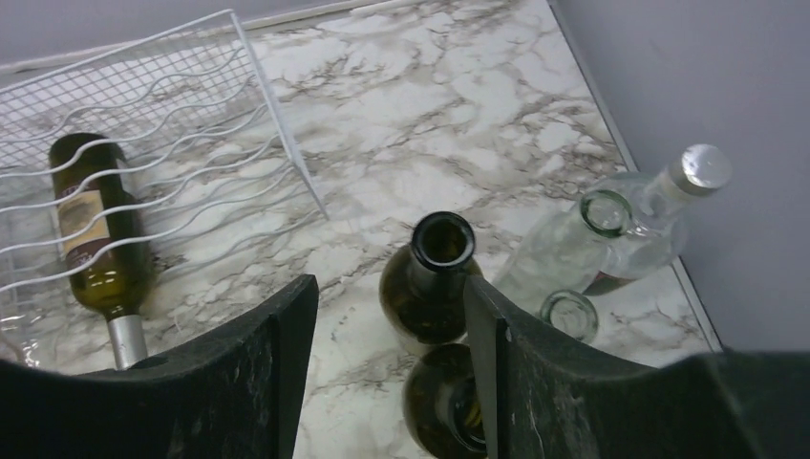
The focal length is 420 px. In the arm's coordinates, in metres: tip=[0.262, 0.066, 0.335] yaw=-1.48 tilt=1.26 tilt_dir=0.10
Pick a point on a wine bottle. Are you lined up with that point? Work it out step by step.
Wine bottle: pixel (439, 396)
Going straight down, the gripper lands at: (408, 338)
Offset right in the picture ≈ 0.019 m
Offset up in the picture ≈ -0.037 m
Picture right, in the arm's axes = (cos(yaw), sin(yaw)) = (cos(-1.48), sin(-1.48)) = (0.091, -0.996)
Picture up, in the arm's axes = (-sin(yaw), cos(yaw)) = (0.996, 0.091)
Move = offset right · picture right + offset up · picture up = 0.019 · (0.091, -0.996) + (-0.037) · (0.996, 0.091) = (-0.035, -0.022) m
Goal = tip + move = (0.262, 0.066) + (-0.035, -0.022) = (0.227, 0.044) m
Distance to move = √((-0.035)² + (-0.022)²) = 0.041 m
Lined up (within 0.02 m)? 0.041 ≥ 0.02, so no
